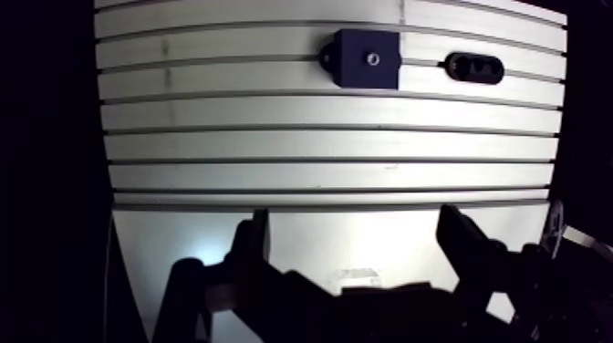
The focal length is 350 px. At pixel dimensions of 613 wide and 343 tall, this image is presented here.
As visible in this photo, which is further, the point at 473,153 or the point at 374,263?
the point at 374,263

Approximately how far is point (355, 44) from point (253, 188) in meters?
0.265

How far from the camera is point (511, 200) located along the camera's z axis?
54.4cm

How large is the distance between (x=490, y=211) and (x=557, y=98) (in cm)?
24.3

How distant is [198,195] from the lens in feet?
1.778

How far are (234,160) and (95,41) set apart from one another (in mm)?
302

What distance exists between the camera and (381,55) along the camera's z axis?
15.94 inches

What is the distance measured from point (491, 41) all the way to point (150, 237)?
2.114ft

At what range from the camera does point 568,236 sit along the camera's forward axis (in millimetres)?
1641

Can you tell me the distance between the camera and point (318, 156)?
0.520 m

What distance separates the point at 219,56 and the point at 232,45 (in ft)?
0.079

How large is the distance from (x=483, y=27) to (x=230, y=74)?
39.4cm

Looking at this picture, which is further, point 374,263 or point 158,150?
point 374,263

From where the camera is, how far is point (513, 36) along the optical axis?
0.453 meters

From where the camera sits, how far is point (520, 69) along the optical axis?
470mm

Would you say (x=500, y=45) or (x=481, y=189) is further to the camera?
(x=481, y=189)

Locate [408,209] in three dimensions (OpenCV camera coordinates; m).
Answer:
(0.184, 0.055, 0.540)

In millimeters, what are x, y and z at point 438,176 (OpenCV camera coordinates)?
(233, 2, 530)

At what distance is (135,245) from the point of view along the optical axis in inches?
21.86

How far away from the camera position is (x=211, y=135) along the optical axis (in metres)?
0.509

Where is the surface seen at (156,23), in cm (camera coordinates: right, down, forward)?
(-20.2, -22.4, 45.3)
